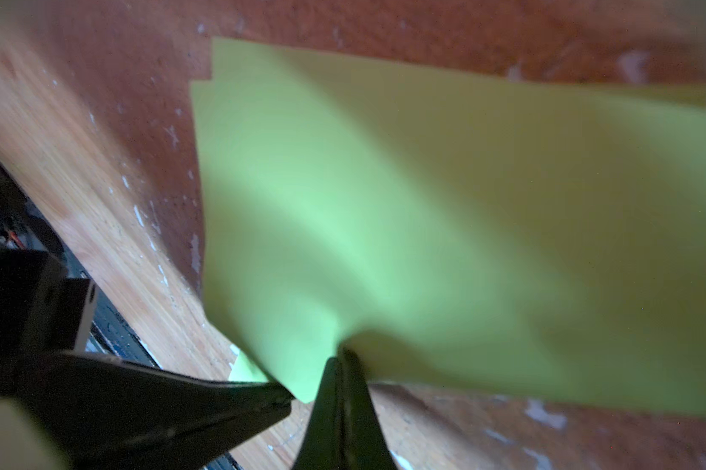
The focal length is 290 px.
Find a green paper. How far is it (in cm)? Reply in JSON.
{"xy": [593, 242], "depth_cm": 5.1}
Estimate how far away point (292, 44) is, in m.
0.069
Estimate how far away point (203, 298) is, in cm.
13.4
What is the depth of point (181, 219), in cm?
12.2
